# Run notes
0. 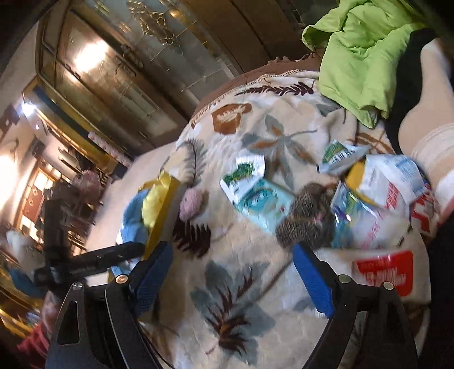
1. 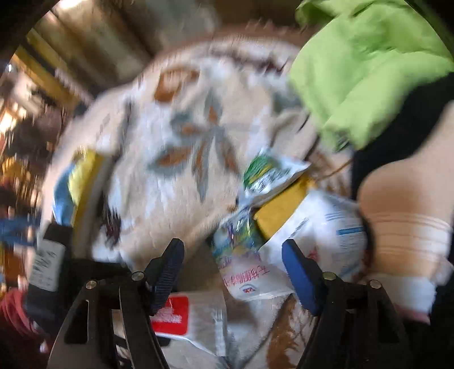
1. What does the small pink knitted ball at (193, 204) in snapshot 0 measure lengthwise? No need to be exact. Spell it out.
Fifty-eight millimetres.
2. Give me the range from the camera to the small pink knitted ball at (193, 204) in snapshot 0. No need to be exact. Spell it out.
Two hundred seventy-eight millimetres.
